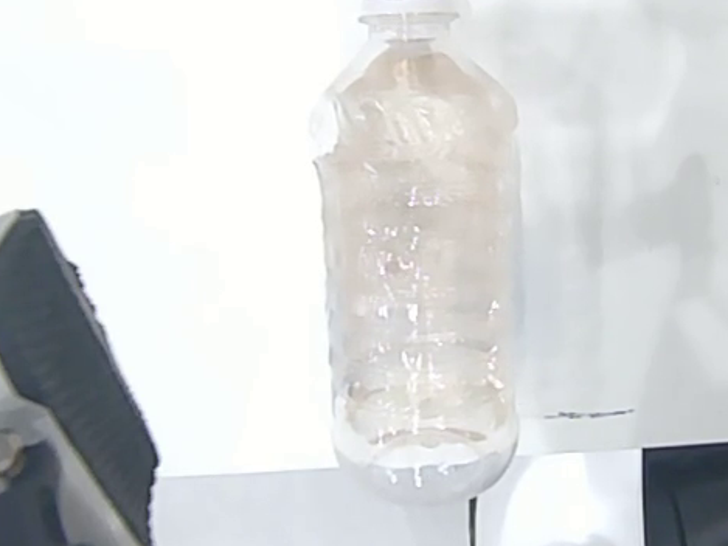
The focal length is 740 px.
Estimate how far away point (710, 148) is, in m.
0.279
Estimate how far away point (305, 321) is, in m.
0.298
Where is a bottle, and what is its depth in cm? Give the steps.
Position in the image: (415, 163)
Edges: (325, 224), (514, 224)
Size in pixels = 514 - 325 = 189 px
Physical size ≈ 6.6 cm
Distance from the camera = focal length · physical size / size in pixels = 740 · 6.6 / 189 = 25.8 cm
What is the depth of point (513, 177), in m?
0.267
